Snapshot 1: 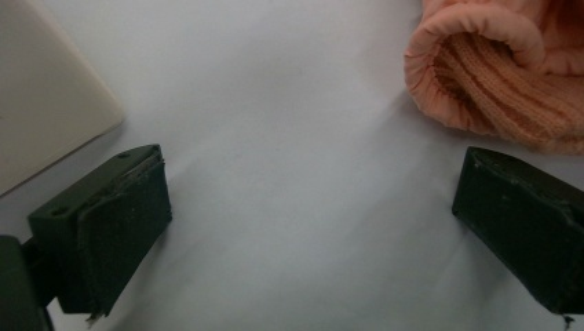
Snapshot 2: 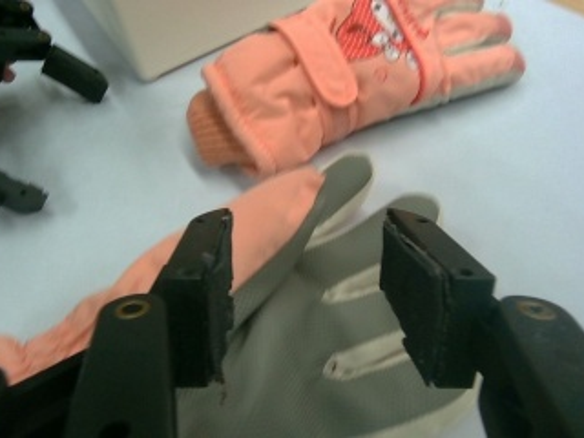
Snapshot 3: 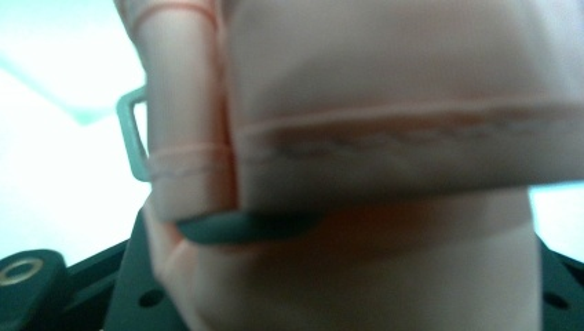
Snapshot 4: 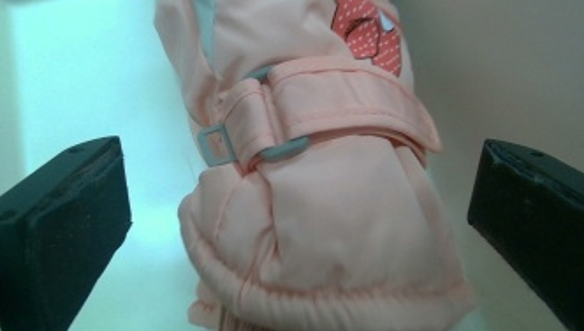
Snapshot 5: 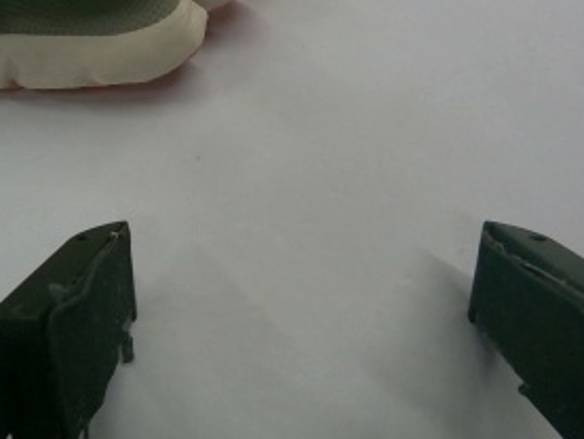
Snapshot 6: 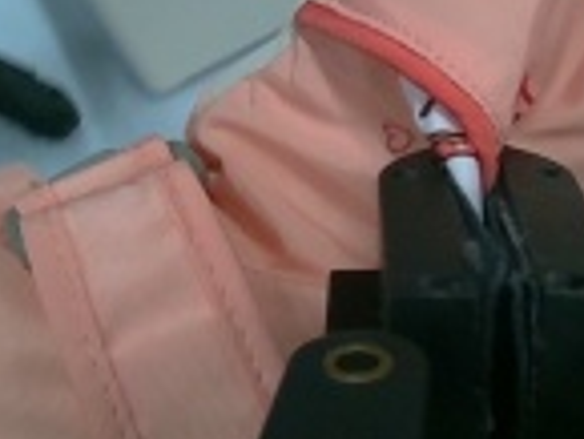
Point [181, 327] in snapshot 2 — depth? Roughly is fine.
From the lens, point [181, 327] in snapshot 2 is about 7 cm away.
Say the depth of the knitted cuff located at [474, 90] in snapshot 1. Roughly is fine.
Measured from the camera, the knitted cuff located at [474, 90] in snapshot 1 is 9 cm away.
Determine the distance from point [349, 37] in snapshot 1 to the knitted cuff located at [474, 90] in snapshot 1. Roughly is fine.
The straight-line distance between point [349, 37] in snapshot 1 and the knitted cuff located at [474, 90] in snapshot 1 is 6 cm.
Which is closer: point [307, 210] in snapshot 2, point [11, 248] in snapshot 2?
Between point [307, 210] in snapshot 2 and point [11, 248] in snapshot 2, the one that comes first in depth is point [307, 210] in snapshot 2.
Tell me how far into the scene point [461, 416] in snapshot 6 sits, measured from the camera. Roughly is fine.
Looking through the camera, point [461, 416] in snapshot 6 is about 8 cm away.
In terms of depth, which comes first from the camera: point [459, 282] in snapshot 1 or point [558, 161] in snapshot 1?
Comparing point [459, 282] in snapshot 1 and point [558, 161] in snapshot 1, the smaller distance from the camera belongs to point [459, 282] in snapshot 1.
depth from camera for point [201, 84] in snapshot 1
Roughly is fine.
The range from the camera to point [201, 84] in snapshot 1 is 12 cm.
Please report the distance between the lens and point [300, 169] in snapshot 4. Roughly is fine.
The estimated depth of point [300, 169] in snapshot 4 from the camera is 10 cm.
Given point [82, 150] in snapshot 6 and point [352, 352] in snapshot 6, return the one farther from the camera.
Of point [82, 150] in snapshot 6 and point [352, 352] in snapshot 6, the more distant from the viewpoint is point [82, 150] in snapshot 6.
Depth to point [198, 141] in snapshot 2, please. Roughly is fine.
The estimated depth of point [198, 141] in snapshot 2 from the camera is 21 cm.
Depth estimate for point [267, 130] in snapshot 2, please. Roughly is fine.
The camera is separated from point [267, 130] in snapshot 2 by 20 cm.
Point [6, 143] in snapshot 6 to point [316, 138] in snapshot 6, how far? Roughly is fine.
The vector from point [6, 143] in snapshot 6 to point [316, 138] in snapshot 6 has a length of 23 cm.
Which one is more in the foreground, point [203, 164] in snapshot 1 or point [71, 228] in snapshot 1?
Weighing point [203, 164] in snapshot 1 against point [71, 228] in snapshot 1 for camera distance, the nearer is point [71, 228] in snapshot 1.
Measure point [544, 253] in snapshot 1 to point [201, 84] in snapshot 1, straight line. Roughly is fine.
The 3D distance between point [544, 253] in snapshot 1 and point [201, 84] in snapshot 1 comes to 11 cm.
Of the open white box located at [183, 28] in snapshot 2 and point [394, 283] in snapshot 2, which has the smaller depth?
Weighing the open white box located at [183, 28] in snapshot 2 against point [394, 283] in snapshot 2 for camera distance, the nearer is point [394, 283] in snapshot 2.
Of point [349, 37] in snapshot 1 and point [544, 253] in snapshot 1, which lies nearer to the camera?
Between point [349, 37] in snapshot 1 and point [544, 253] in snapshot 1, the one closer to the camera is point [544, 253] in snapshot 1.
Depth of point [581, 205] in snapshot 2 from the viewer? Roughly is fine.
Seen from the camera, point [581, 205] in snapshot 2 lies at a depth of 20 cm.
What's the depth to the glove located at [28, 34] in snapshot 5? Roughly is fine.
The camera is separated from the glove located at [28, 34] in snapshot 5 by 12 cm.
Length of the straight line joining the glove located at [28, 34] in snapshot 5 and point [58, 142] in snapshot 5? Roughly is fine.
Point [58, 142] in snapshot 5 lies at a distance from the glove located at [28, 34] in snapshot 5 of about 3 cm.
